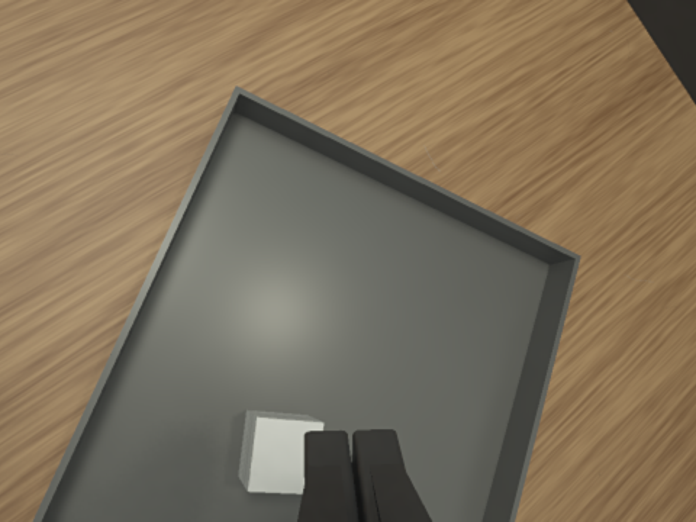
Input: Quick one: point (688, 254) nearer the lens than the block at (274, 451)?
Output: no
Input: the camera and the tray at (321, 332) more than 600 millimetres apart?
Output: no
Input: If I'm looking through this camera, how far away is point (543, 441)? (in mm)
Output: About 272 millimetres.
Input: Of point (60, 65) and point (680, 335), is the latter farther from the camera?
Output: yes
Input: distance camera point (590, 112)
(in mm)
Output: Point (590, 112) sits about 317 millimetres away.
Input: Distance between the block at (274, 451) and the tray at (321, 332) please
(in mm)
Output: About 59 millimetres.
